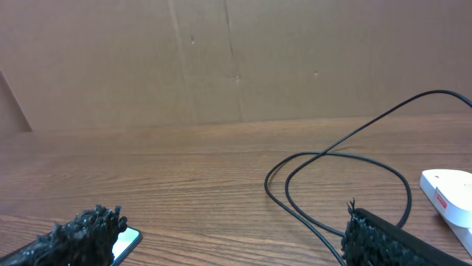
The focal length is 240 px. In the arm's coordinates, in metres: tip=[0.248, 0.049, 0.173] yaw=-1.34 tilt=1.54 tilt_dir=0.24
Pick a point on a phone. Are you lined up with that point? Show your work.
Phone: pixel (130, 237)
Spot straight below the gripper: below the picture
Offset right in the picture ≈ -0.176 m
Offset up in the picture ≈ 0.163 m
Picture right, in the arm's axes = (cos(yaw), sin(yaw)) = (cos(-1.34), sin(-1.34)) = (0.229, -0.973)
Picture up, in the arm's axes = (-sin(yaw), cos(yaw)) = (0.973, 0.229)
Move = offset right * picture right + offset up * picture up = -0.176 * (0.229, -0.973) + 0.163 * (0.973, 0.229) = (0.118, 0.209) m
New position = tip + move = (0.248, 0.049) + (0.118, 0.209) = (0.366, 0.258) m
Distance to move = sqrt(0.118^2 + 0.209^2) = 0.240 m
Lined up (within 0.02 m)? 0.240 >= 0.02, so no
